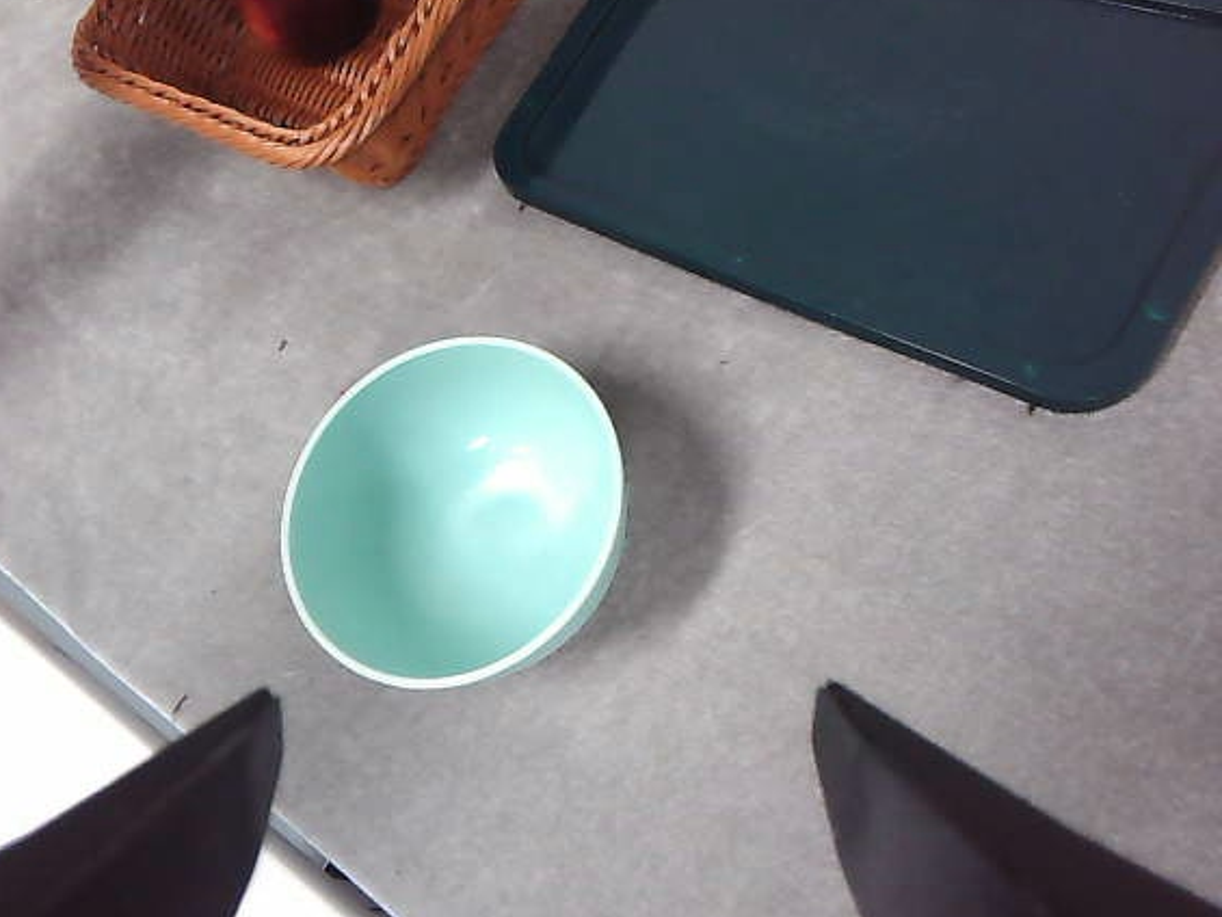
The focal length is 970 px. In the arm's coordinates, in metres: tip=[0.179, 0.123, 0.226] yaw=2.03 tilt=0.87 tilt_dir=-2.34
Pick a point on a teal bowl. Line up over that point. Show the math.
Teal bowl: at (455, 520)
Spot straight below the gripper: (790, 847)
Gap right in the picture ≈ -0.110 m
Gap up in the picture ≈ 0.114 m
Picture right, in the arm's axes = (cos(yaw), sin(yaw)) = (cos(2.03), sin(2.03)) = (-0.443, 0.896)
Picture up, in the arm's axes = (-sin(yaw), cos(yaw)) = (-0.896, -0.443)
Move = gap right * picture right + gap up * picture up = -0.110 * (-0.443, 0.896) + 0.114 * (-0.896, -0.443) = (-0.053, -0.149) m
New position = tip + move = (0.179, 0.123) + (-0.053, -0.149) = (0.126, -0.026) m
Distance to move = sqrt((-0.053)^2 + (-0.149)^2) = 0.158 m
Already lined up (within 0.02 m)? 0.158 >= 0.02, so no
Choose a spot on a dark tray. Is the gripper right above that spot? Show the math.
Dark tray: at (959, 167)
Spot straight below the gripper: (790, 847)
Gap right in the picture ≈ 0.083 m
Gap up in the picture ≈ 0.226 m
Picture right, in the arm's axes = (cos(yaw), sin(yaw)) = (cos(2.03), sin(2.03)) = (-0.443, 0.896)
Picture up, in the arm's axes = (-sin(yaw), cos(yaw)) = (-0.896, -0.443)
Move = gap right * picture right + gap up * picture up = 0.083 * (-0.443, 0.896) + 0.226 * (-0.896, -0.443) = (-0.239, -0.026) m
New position = tip + move = (0.179, 0.123) + (-0.239, -0.026) = (-0.060, 0.097) m
Distance to move = sqrt((-0.239)^2 + (-0.026)^2) = 0.240 m
Lined up (within 0.02 m)? 0.240 >= 0.02, so no
